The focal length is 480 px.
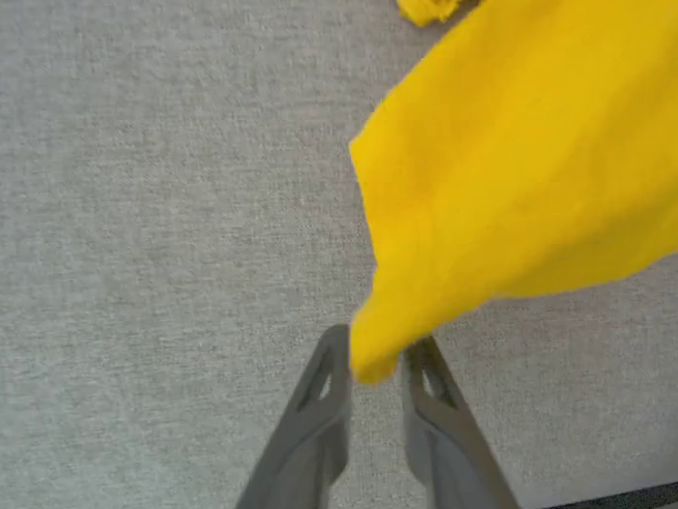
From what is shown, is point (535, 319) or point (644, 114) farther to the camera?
point (535, 319)

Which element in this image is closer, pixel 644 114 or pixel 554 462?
pixel 644 114

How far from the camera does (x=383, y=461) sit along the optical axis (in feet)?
0.501

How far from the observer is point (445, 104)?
13.2 cm

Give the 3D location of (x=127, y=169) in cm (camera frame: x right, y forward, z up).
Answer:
(-6.1, 14.5, 2.4)

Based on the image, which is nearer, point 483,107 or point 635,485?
point 483,107

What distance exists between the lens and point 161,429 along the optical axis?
0.477 feet

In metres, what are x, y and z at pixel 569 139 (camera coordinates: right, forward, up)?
(0.063, 0.125, 0.032)

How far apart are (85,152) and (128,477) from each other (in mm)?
96

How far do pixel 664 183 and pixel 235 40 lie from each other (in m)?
0.134

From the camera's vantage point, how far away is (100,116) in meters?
0.146

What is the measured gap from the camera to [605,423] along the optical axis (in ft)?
0.524

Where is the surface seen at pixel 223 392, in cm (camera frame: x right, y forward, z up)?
(-3.4, 14.6, -4.2)

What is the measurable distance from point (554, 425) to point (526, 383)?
20 millimetres

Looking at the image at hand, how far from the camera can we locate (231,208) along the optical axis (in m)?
0.147

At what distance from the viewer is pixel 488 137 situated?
13.2cm

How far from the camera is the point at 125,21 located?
0.490 feet

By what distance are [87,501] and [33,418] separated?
0.030 m

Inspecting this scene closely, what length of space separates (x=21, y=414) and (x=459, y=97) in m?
0.154

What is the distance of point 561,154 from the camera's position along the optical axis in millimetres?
124

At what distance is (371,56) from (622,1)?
3.10 inches
